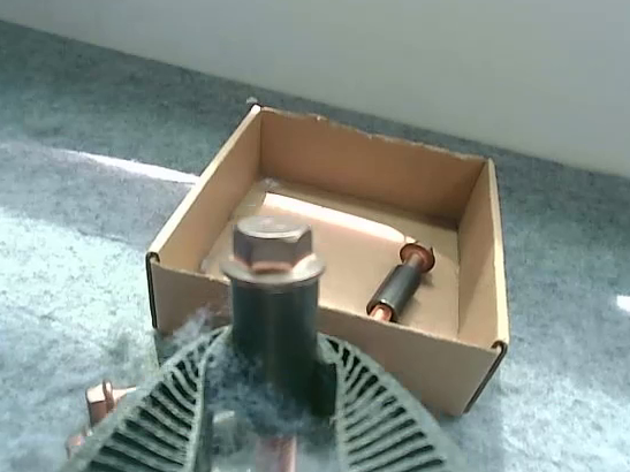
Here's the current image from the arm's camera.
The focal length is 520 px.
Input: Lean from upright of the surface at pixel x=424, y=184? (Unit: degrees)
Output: roughly 2 deg
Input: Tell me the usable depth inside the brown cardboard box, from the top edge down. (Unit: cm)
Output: roughly 5 cm
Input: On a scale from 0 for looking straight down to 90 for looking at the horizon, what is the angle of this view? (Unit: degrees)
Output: roughly 51 deg
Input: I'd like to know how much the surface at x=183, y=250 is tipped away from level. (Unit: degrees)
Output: roughly 88 deg
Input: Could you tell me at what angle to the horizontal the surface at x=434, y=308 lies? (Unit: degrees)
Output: roughly 1 deg
